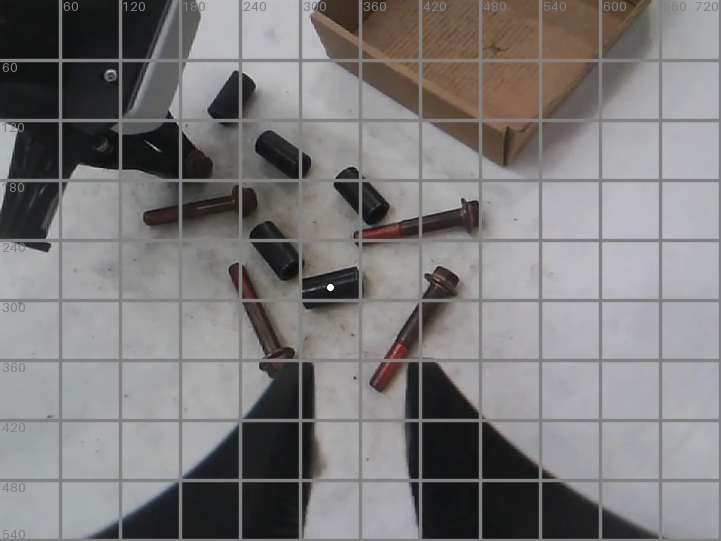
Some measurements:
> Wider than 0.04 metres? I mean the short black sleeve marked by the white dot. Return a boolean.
False
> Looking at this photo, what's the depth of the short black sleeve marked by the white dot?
~0.31 metres.
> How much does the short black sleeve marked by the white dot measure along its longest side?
~0.04 metres.
